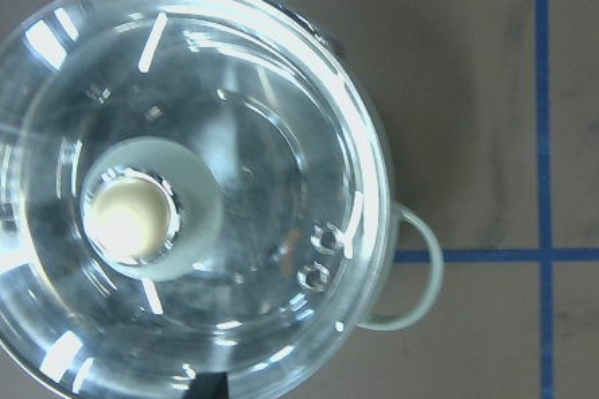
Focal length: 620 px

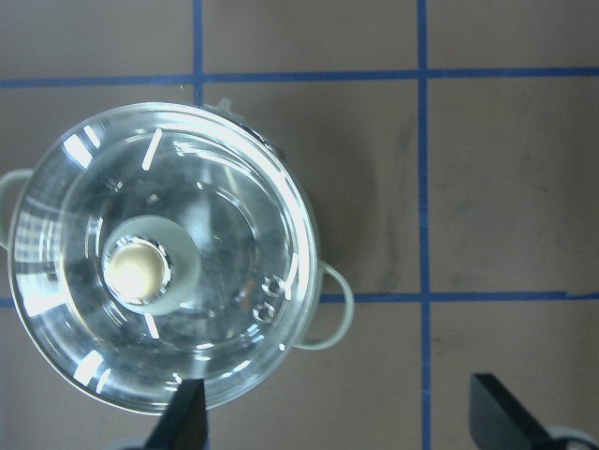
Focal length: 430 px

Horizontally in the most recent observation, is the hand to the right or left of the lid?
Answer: right
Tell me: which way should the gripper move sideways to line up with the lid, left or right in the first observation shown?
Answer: left
